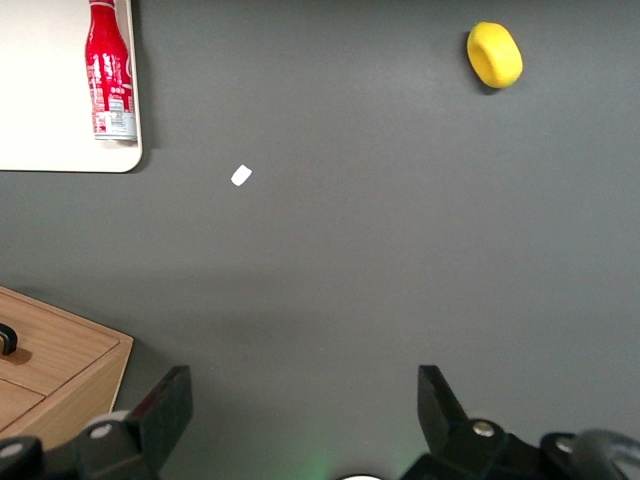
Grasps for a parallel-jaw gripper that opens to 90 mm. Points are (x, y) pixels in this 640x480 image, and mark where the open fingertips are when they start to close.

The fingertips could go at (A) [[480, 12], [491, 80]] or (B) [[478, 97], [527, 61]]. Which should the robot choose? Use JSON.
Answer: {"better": "B", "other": "finger_hits_object"}

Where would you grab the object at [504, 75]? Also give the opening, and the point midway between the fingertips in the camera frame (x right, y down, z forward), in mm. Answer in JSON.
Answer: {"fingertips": [[465, 73], [519, 43]], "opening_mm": 76, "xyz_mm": [217, -236, 496]}

